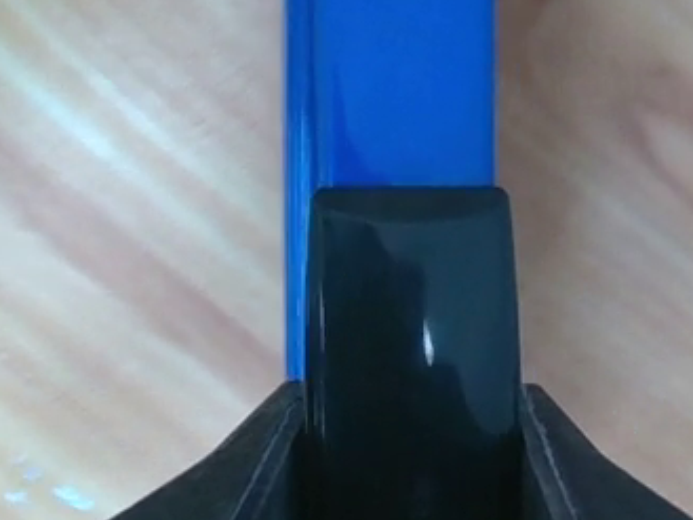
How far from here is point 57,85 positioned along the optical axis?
0.594 feet

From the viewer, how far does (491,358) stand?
4.67 inches

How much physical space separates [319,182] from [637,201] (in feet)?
0.243

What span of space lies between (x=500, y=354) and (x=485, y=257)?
13 millimetres

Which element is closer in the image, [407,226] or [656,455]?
[407,226]

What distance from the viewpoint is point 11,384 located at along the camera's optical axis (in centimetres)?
20.2

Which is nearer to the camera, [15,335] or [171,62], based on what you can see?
[171,62]

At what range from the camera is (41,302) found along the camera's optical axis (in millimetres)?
195

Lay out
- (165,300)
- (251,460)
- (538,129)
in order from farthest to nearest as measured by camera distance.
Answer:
(165,300)
(538,129)
(251,460)

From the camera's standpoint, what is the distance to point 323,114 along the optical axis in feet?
0.417

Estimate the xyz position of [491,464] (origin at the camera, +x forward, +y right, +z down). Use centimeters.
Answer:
(11.8, 1.9, 2.7)

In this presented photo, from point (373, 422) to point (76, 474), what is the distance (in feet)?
0.367

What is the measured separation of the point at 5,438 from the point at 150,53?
9.3cm

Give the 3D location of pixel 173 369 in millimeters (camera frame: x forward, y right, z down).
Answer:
(195, -36, 24)

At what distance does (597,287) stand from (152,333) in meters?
0.093

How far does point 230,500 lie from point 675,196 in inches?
4.47

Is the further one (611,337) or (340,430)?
(611,337)

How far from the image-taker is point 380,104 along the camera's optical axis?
4.98 inches

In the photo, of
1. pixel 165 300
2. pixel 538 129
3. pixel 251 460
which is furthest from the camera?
pixel 165 300

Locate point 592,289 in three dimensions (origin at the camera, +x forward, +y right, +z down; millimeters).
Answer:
(178, 50, 6)

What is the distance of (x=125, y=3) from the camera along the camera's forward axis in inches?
6.88

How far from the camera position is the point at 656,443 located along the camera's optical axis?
0.185 meters

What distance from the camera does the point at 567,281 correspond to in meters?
0.178
